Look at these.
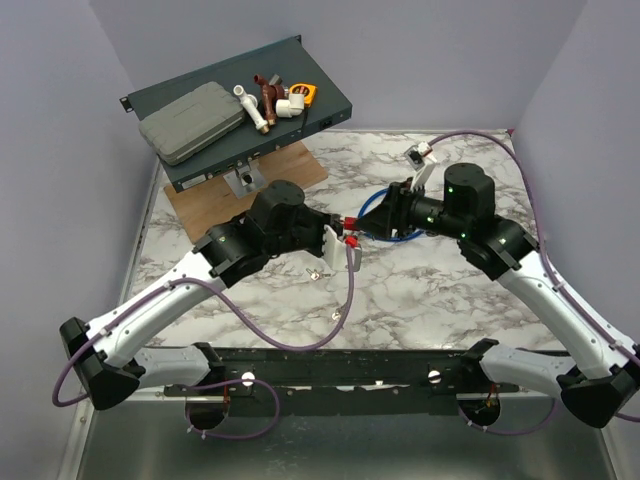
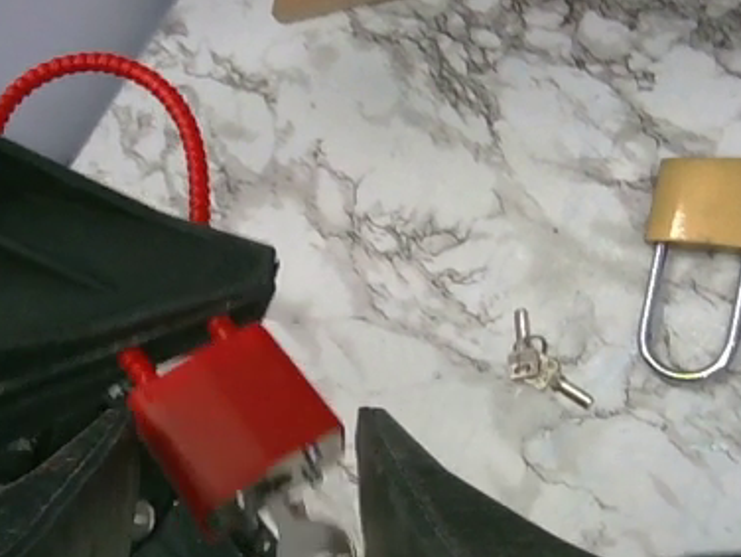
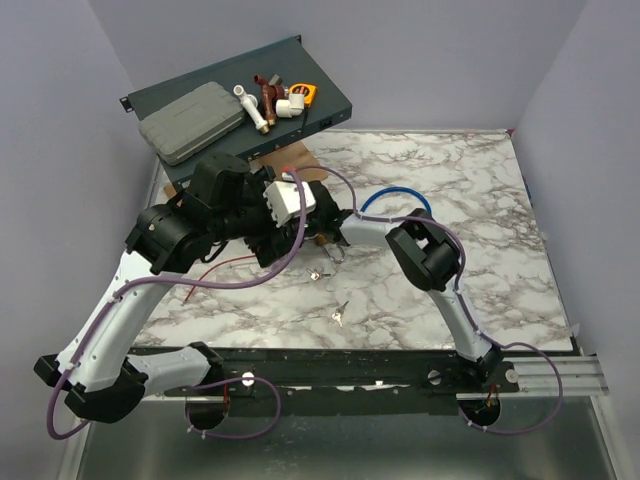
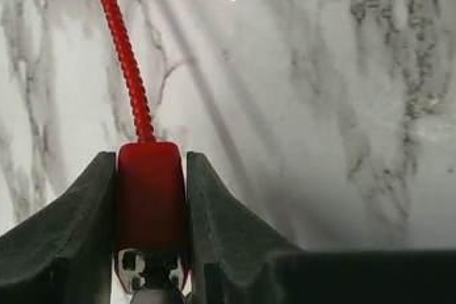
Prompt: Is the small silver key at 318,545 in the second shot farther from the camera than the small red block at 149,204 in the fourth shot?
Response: yes

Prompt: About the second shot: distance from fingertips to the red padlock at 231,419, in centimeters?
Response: 0.3

